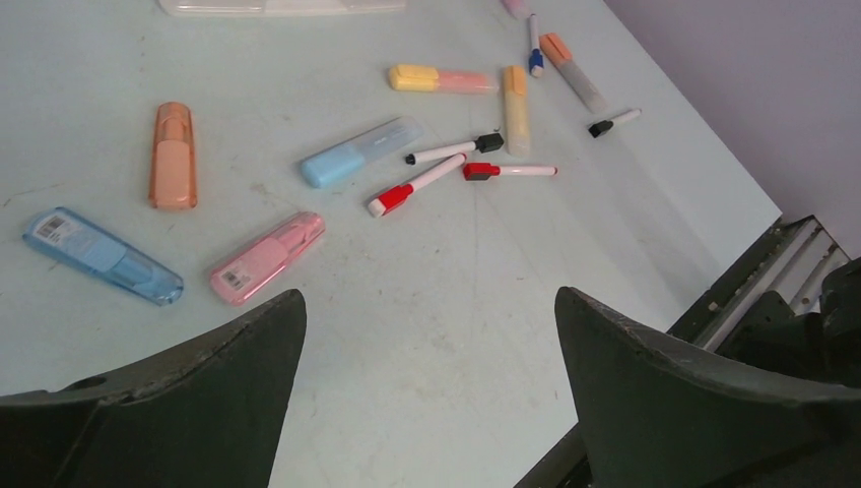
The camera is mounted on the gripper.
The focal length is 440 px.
If a robot mixed up left and right and fetched what it thought was the right one of the thin markers located at (415, 185) and the orange highlighter located at (172, 155) in this image, which would it bring, the orange highlighter located at (172, 155) or the thin markers located at (415, 185)?
[A] the orange highlighter
[B] the thin markers
A
Should I advise someone starting from the thin markers located at (415, 185) to search to the right in the image for the blue highlighter located at (102, 254)?
[A] yes
[B] no
B
In image coordinates where y increases downward, which object has the bigger y value: the blue highlighter located at (102, 254) or the orange highlighter located at (172, 155)?
[A] the orange highlighter
[B] the blue highlighter
B
Which side edge of the image, left or right, would the orange highlighter located at (172, 155) reach if pushed sideways along the longest route out?
[A] right
[B] left
A
